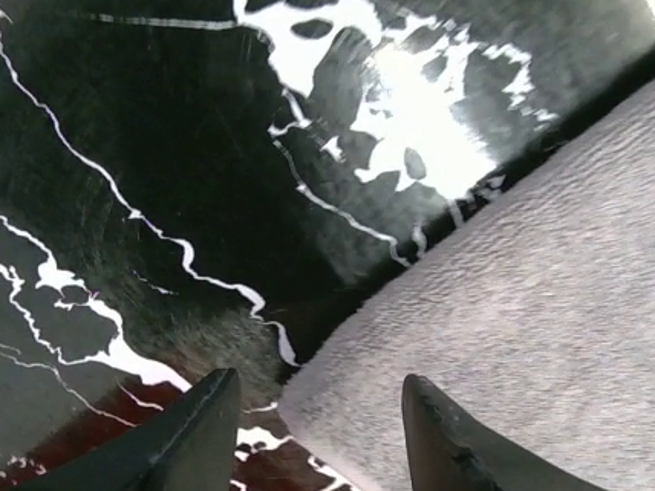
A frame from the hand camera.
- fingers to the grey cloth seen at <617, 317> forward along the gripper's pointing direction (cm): 3.3
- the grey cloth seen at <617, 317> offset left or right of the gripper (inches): 3.5 right
